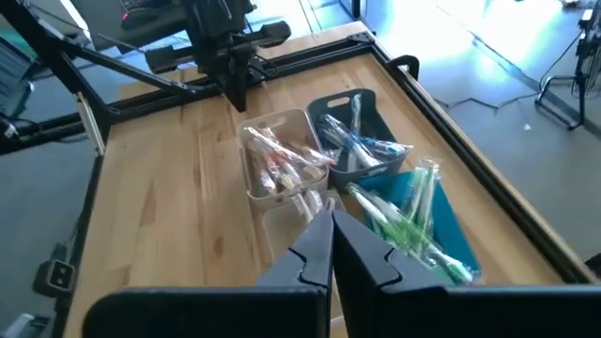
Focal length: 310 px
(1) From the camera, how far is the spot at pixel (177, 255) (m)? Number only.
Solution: 0.518
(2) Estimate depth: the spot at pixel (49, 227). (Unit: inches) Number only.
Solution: 64.7
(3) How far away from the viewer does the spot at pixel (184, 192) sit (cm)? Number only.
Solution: 60.7
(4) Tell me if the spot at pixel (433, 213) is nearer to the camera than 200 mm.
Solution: no
